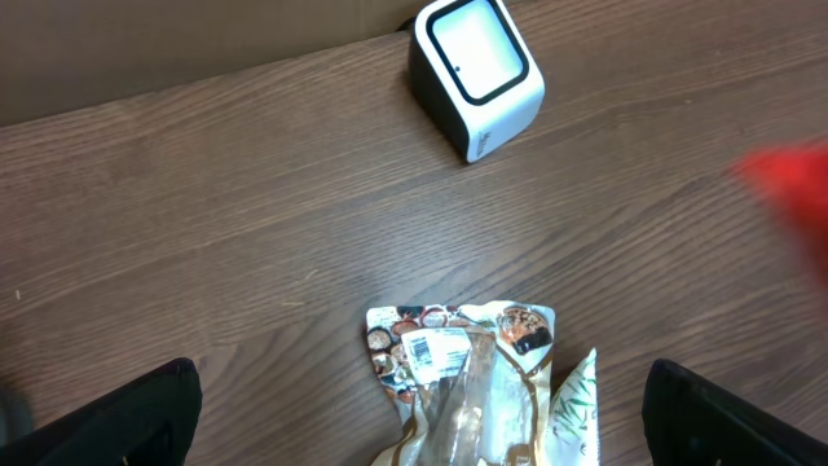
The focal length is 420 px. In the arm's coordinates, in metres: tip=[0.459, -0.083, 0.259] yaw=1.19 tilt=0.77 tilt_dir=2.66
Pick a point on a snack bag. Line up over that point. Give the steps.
Snack bag: at (461, 357)
Where the gripper would land: (381, 373)
Error right in the picture ≈ 0.057 m
Error up in the picture ≈ 0.011 m
Picture right, in the arm's axes = (cos(yaw), sin(yaw)) = (cos(1.19), sin(1.19)) = (0.372, 0.928)
Picture up, in the arm's axes = (-sin(yaw), cos(yaw)) = (-0.928, 0.372)
Move = error right × picture right + error up × picture up = 0.057 × (0.372, 0.928) + 0.011 × (-0.928, 0.372) = (0.011, 0.057) m
New position = tip + move = (0.459, -0.083) + (0.011, 0.057) = (0.470, -0.026) m
Length of the move = √(0.011² + 0.057²) = 0.058 m
Already lined up (within 0.02 m)? 0.058 ≥ 0.02, so no
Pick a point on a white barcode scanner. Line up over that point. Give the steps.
White barcode scanner: at (472, 69)
Where the gripper would land: (381, 373)
Error right in the picture ≈ 0.066 m
Error up in the picture ≈ 0.241 m
Picture right, in the arm's axes = (cos(yaw), sin(yaw)) = (cos(1.19), sin(1.19)) = (0.372, 0.928)
Picture up, in the arm's axes = (-sin(yaw), cos(yaw)) = (-0.928, 0.372)
Move = error right × picture right + error up × picture up = 0.066 × (0.372, 0.928) + 0.241 × (-0.928, 0.372) = (-0.199, 0.151) m
New position = tip + move = (0.459, -0.083) + (-0.199, 0.151) = (0.260, 0.068) m
Length of the move = √((-0.199)² + 0.151²) = 0.250 m
Already lined up (within 0.02 m)? 0.250 ≥ 0.02, so no
